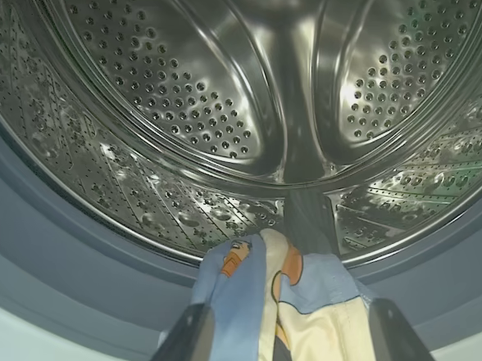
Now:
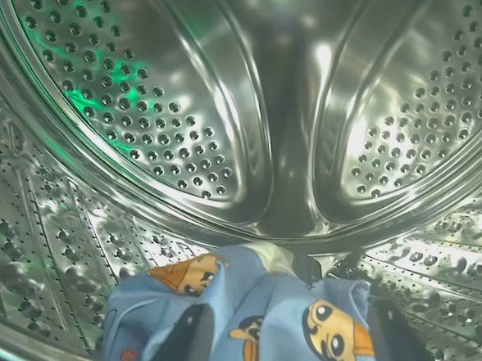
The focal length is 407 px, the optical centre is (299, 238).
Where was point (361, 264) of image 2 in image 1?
[364, 194]
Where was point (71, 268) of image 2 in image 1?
[145, 215]
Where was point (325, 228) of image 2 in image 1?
[333, 171]
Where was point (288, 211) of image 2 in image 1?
[301, 161]
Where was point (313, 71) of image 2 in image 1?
[301, 42]
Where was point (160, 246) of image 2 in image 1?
[203, 198]
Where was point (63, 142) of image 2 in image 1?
[121, 126]
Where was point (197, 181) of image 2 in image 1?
[225, 144]
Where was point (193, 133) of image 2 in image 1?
[217, 105]
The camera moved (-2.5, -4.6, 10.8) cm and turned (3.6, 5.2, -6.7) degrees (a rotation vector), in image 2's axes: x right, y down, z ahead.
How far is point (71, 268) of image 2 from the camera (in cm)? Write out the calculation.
In image 1: (145, 215)
Lens distortion: small
Corrected for the turn = (145, 215) rotated by (-3.6, -5.2, 6.7) degrees = (104, 219)
Disparity in y = 219 - 268 = -49 px
Pixels from centre = 219 - 238 = -19 px
Depth = (focal length * move down - pixels from centre * move ahead) / disparity = (407 * (-4.6) - (-19) * 10.8) / (-49) = (-1872.2 - (-205.2)) / (-49) = -1667 / (-49) = 34.0 cm
